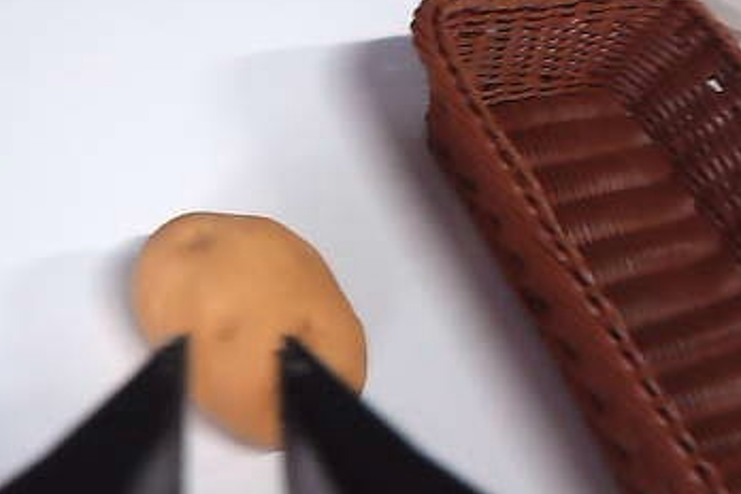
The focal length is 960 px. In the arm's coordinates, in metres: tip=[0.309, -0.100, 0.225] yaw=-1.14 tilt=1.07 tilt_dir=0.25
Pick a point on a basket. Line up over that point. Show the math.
Basket: pixel (701, 273)
Going straight down, the gripper lands: below the picture
Error right in the picture ~ 0.280 m
Error up in the picture ~ 0.179 m
Picture right, in the arm's axes = (cos(yaw), sin(yaw)) = (cos(-1.14), sin(-1.14)) = (0.418, -0.909)
Picture up, in the arm's axes = (-sin(yaw), cos(yaw)) = (0.909, 0.418)
Move = error right * picture right + error up * picture up = 0.280 * (0.418, -0.909) + 0.179 * (0.909, 0.418) = (0.280, -0.180) m
Target = tip + move = (0.309, -0.100) + (0.280, -0.180) = (0.589, -0.280) m
Distance to move = sqrt(0.280**2 + (-0.180)**2) = 0.333 m
Already lined up (within 0.02 m)? 0.333 >= 0.02, so no
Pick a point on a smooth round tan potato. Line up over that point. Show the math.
Smooth round tan potato: pixel (233, 284)
Going straight down, the gripper lands: below the picture
Error right in the picture ~ 0.045 m
Error up in the picture ~ 0.106 m
Picture right, in the arm's axes = (cos(yaw), sin(yaw)) = (cos(-1.14), sin(-1.14)) = (0.418, -0.909)
Picture up, in the arm's axes = (-sin(yaw), cos(yaw)) = (0.909, 0.418)
Move = error right * picture right + error up * picture up = 0.045 * (0.418, -0.909) + 0.106 * (0.909, 0.418) = (0.115, 0.003) m
Target = tip + move = (0.309, -0.100) + (0.115, 0.003) = (0.424, -0.097) m
Distance to move = sqrt(0.115**2 + 0.003**2) = 0.115 m
Already lined up (within 0.02 m)? 0.115 >= 0.02, so no
